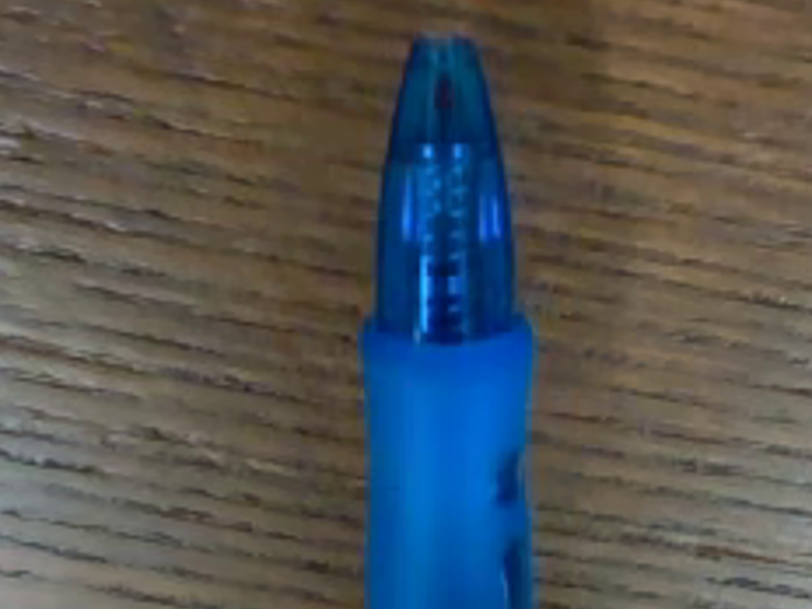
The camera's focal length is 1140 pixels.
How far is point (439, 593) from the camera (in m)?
0.079
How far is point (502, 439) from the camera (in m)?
0.076
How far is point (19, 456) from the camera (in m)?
0.087
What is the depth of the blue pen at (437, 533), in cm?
7.8
